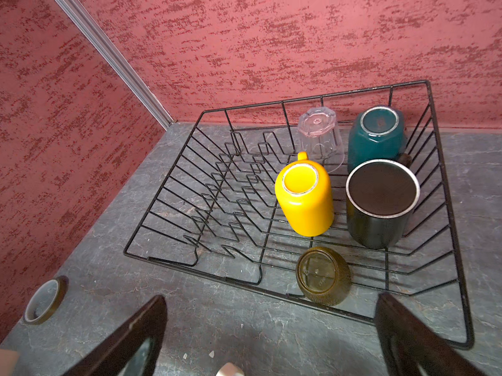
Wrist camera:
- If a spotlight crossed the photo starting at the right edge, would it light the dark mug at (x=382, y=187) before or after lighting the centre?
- before
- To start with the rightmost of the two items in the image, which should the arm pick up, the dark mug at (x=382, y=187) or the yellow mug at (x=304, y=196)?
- the dark mug
